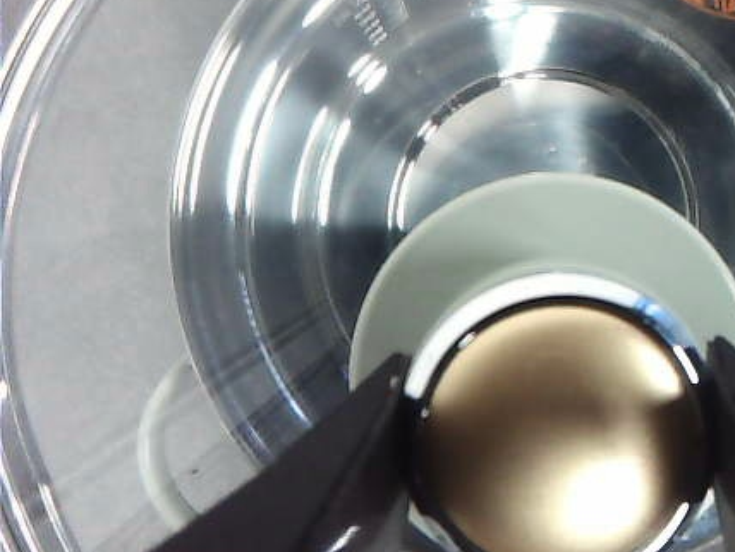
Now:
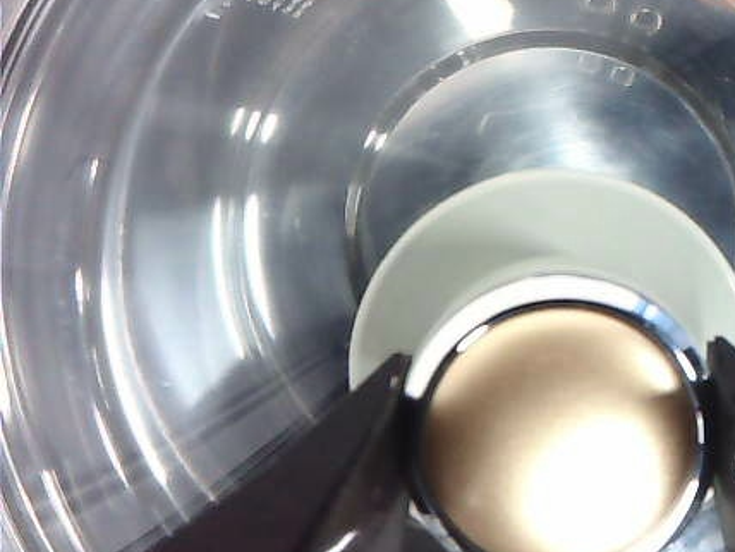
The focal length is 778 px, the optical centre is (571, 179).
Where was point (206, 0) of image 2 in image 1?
[340, 5]
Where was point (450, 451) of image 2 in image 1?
moved
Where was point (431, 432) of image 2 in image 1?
moved
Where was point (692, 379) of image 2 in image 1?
moved
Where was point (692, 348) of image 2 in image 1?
moved
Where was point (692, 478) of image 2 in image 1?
moved
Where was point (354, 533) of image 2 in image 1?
on the gripper
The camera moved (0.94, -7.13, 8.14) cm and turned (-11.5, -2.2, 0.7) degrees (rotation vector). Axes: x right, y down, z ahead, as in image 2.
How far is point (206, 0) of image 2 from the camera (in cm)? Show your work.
Same point in image 1: (340, 5)
Lens distortion: small
Corrected for the turn = (340, 5) rotated by (11.5, 2.2, -0.7) degrees = (355, -163)
Shift in y = -163 - 0 = -163 px
Pixels from centre = -163 - 179 = -342 px
Depth = (focal length × move down - pixels from centre × move ahead) / shift = (778 × (-7.13) - (-342) × 8.14) / (-163) = (-5547.14 - (-2783.88)) / (-163) = -2763.26 / (-163) = 17.0 cm
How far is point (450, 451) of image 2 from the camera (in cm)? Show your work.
Same point in image 1: it moved, so can't triangulate
Depth ≈ 10.5 cm
